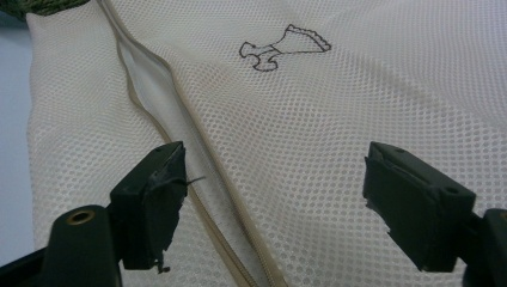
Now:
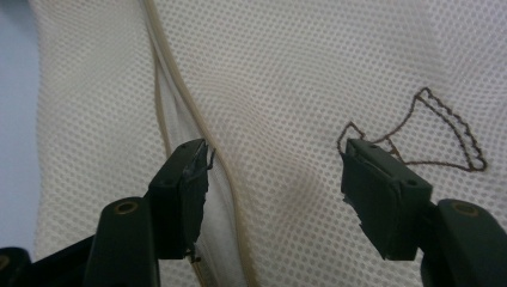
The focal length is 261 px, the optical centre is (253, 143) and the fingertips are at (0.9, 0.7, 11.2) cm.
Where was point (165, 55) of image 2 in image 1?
[123, 29]
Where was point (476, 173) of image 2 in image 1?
[326, 52]
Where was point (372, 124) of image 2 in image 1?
[260, 42]
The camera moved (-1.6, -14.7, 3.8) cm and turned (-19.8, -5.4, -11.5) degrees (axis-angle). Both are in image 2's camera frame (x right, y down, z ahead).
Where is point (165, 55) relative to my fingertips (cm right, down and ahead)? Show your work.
In image 1: (123, 29)
Lens distortion: small
With the camera's turn undone = (123, 29) rotated by (19.8, 5.4, 11.5) degrees = (163, -124)
Shift in y = -124 - 55 = -179 px
Pixels from centre = -124 - 143 = -267 px
Depth = (focal length * move down - pixels from centre * move ahead) / shift = (261 * (-14.7) - (-267) * 3.8) / (-179) = (-3836.7 - (-1014.6)) / (-179) = -2822.1 / (-179) = 15.8 cm
Right of the camera = (x - centre x) * depth / focal length = (165 - 253) * 15.8 / 261 = -5.3 cm
Down from the camera = (y - centre y) * depth / focal length = (55 - 143) * 15.8 / 261 = -5.3 cm
From the fingertips = (right, down, depth) - fingertips = (-5.3, -5.3, 15.8) - (0.9, 0.7, 11.2) = (-6.2, -6.0, 4.6) cm
Between the fingers? no
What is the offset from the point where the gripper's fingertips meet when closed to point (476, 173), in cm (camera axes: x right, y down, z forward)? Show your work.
In image 1: (326, 52)
Lens distortion: small
With the camera's turn undone = (326, 52) rotated by (19.8, 5.4, 11.5) degrees = (403, -49)
Shift in y = -49 - 173 = -222 px
Pixels from centre = -49 - 143 = -192 px
Depth = (focal length * move down - pixels from centre * move ahead) / shift = (261 * (-14.7) - (-192) * 3.8) / (-222) = (-3836.7 - (-729.6)) / (-222) = -3107.1 / (-222) = 14.0 cm
Right of the camera ≈ 12.1 cm
Down from the camera ≈ 1.7 cm
From the fingertips = (right, down, depth) - fingertips = (12.1, 1.7, 14.0) - (0.9, 0.7, 11.2) = (11.2, 1.0, 2.8) cm
Between the fingers? no
